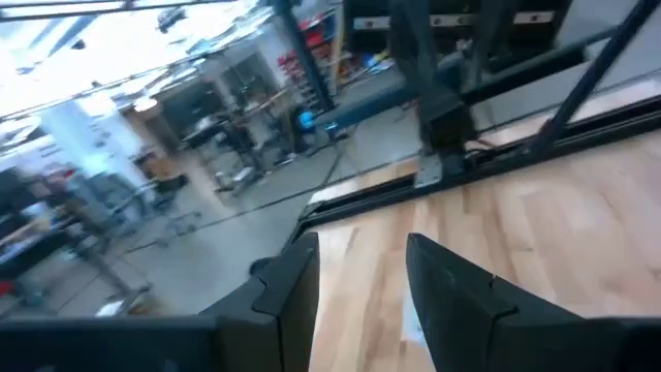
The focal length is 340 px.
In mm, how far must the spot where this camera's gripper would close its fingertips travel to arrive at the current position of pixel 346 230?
583

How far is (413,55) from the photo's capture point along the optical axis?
0.990 ft

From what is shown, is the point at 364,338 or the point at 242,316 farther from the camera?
the point at 364,338

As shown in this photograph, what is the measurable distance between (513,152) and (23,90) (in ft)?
16.918

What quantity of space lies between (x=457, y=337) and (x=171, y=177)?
5.152 meters

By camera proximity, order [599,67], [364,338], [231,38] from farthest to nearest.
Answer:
[231,38], [599,67], [364,338]

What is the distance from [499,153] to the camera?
627 millimetres

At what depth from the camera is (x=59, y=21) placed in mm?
3931

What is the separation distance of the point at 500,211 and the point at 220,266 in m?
2.842

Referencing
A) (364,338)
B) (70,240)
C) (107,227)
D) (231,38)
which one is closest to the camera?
(364,338)

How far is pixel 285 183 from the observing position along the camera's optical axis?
4.022m

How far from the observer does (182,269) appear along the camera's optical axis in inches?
131.74

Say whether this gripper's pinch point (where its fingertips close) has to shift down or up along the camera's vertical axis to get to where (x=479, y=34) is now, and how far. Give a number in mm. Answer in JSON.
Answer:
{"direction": "up", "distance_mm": 145}

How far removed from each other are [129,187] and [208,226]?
1.219 m

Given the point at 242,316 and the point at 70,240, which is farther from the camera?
the point at 70,240

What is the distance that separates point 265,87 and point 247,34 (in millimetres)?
779

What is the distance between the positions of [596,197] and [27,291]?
428.1cm

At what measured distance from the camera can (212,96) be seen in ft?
14.432

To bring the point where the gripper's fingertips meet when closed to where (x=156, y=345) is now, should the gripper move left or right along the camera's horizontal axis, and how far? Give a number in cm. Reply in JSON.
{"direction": "left", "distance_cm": 2.9}

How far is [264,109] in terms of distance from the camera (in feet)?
14.090

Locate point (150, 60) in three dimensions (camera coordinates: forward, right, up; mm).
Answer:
(4516, -2495, 1752)

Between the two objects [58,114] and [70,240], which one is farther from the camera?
[58,114]

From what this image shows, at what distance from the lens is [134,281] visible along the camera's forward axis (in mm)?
3419

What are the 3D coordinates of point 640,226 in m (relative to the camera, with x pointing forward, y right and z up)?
(0.378, 0.351, -0.043)

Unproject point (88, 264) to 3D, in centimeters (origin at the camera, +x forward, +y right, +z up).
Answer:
(337.6, -250.1, -76.4)

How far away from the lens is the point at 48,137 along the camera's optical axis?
3.823 meters

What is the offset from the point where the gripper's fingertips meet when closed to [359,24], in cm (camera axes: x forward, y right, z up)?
(19.4, 1.4, 16.9)
